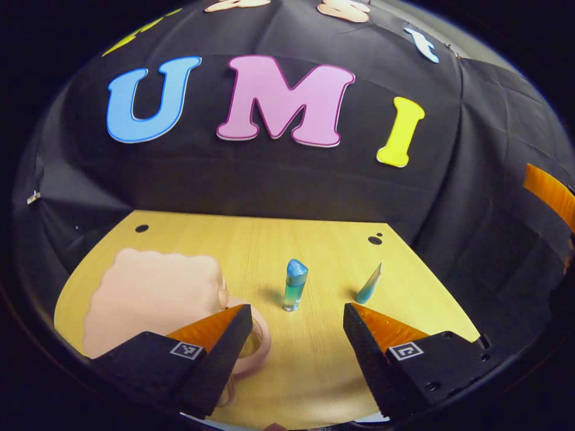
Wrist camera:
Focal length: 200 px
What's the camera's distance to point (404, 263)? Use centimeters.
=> about 50.1 cm
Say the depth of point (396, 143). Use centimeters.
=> about 52.0 cm
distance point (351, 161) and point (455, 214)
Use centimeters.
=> about 55.2 cm
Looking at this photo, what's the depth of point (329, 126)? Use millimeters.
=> about 472 mm
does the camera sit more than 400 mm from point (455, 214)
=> yes
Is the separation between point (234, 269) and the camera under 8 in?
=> no
